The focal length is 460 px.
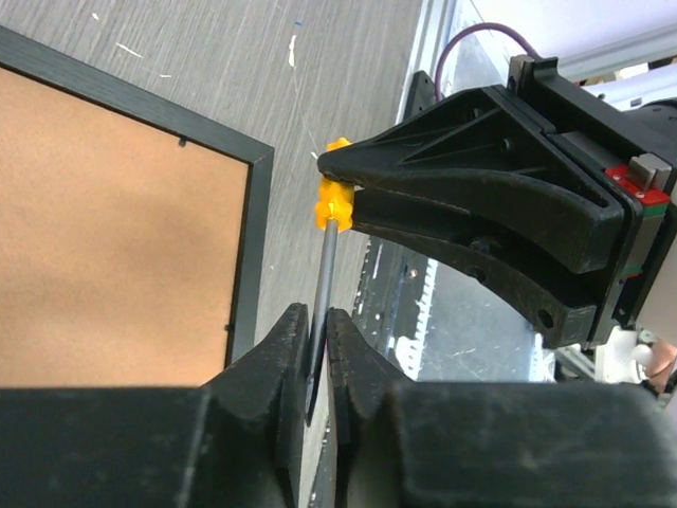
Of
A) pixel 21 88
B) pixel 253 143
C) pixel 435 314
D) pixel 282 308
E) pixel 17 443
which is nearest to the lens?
pixel 17 443

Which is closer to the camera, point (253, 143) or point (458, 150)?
point (458, 150)

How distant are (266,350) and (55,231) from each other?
189mm

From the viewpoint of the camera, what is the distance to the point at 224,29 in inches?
13.35

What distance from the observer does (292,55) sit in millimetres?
391

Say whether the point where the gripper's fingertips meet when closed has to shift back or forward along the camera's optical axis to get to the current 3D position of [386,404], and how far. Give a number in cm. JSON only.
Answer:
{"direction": "back", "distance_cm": 10.9}

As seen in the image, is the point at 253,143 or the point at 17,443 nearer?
the point at 17,443

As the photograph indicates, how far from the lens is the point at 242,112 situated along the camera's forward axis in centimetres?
34.8

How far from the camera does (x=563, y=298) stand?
0.157 meters

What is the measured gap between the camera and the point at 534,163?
16.4cm

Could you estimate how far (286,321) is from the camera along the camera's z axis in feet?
0.397

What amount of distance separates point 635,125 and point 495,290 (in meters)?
0.073

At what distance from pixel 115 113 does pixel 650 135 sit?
0.835 ft

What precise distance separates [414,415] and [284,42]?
0.401m

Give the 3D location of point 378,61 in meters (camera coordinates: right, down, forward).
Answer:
(0.042, -0.203, 0.486)

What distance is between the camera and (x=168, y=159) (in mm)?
280

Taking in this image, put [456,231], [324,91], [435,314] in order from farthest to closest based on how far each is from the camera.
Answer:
[435,314], [324,91], [456,231]

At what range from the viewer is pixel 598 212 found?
0.131m

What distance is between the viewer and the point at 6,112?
0.707 feet

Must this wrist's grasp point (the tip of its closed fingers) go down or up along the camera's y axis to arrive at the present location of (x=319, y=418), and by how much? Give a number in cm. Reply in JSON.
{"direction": "down", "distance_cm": 12.5}

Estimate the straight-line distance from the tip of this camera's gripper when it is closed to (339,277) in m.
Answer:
0.276

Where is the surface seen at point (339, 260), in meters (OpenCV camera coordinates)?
(0.000, 0.006, 0.426)

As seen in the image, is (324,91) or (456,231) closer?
(456,231)

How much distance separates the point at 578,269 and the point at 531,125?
0.057 meters

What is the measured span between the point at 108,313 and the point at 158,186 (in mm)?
81

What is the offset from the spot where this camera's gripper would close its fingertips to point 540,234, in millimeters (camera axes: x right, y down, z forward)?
(73, -25, 2)

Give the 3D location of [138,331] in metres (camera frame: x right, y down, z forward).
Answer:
(-0.117, 0.045, 0.261)
